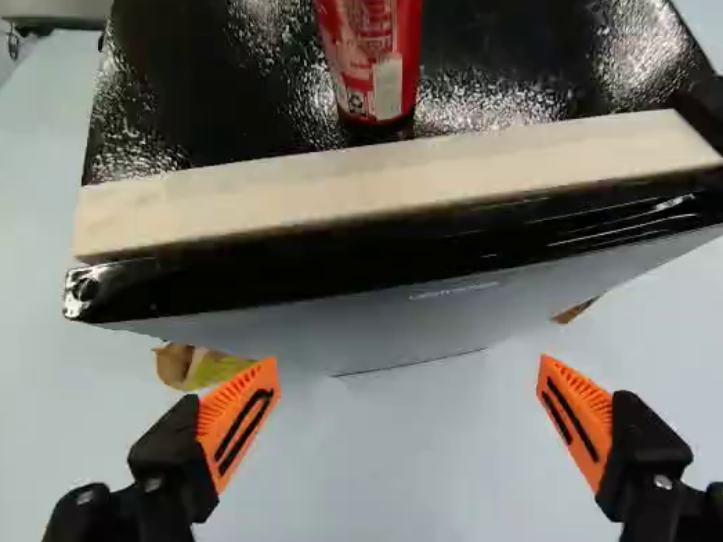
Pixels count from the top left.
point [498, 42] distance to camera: 26 cm
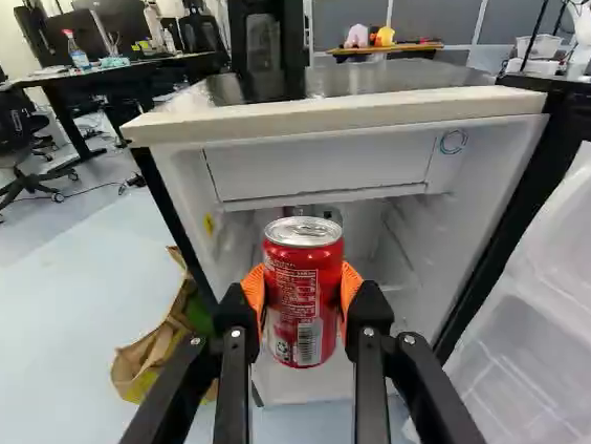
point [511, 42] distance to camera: 237 cm
